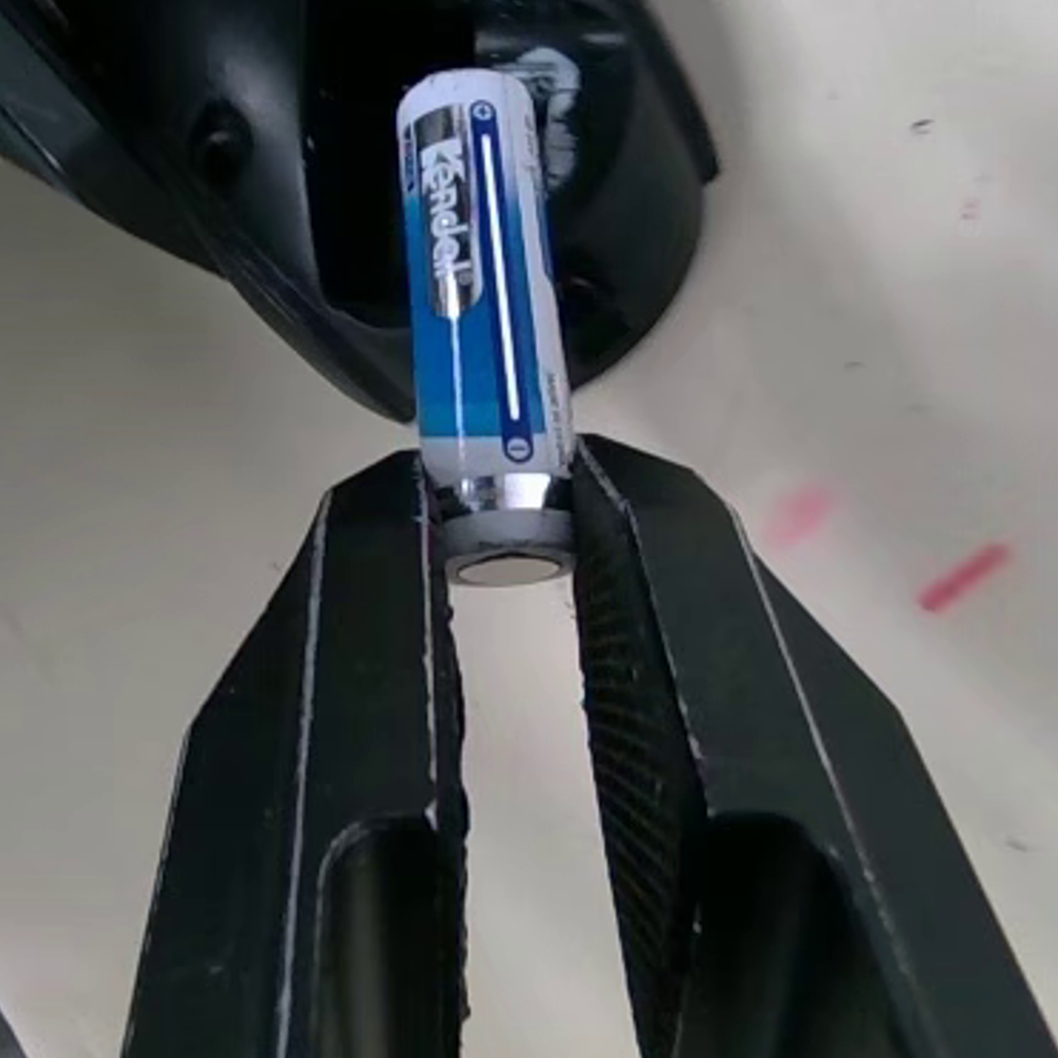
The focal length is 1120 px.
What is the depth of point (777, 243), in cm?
14.7
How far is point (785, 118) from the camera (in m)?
0.148
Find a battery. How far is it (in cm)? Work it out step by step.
Location: (483, 323)
Edge pixels: (413, 332), (557, 317)
Span in the image = sqrt((557 - 413)^2 + (332 - 317)^2) = 145 px
Real span: about 1.3 cm
Distance from the camera = focal length * real span / span in the image = 1120 * 1.3 / 145 = 10.0 cm
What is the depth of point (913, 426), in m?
0.141
